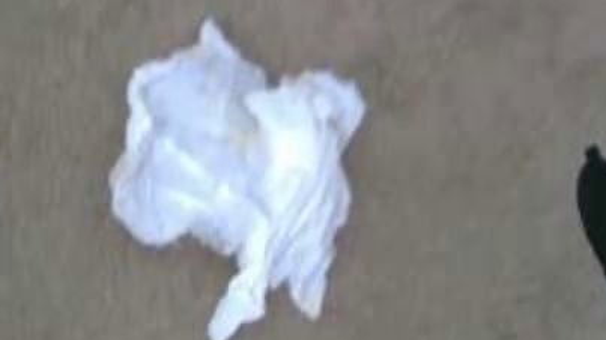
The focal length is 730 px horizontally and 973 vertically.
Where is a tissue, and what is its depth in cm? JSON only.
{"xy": [239, 169], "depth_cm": 31.6}
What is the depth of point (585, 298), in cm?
32.9
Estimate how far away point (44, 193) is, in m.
0.334
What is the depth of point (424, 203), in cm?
34.0
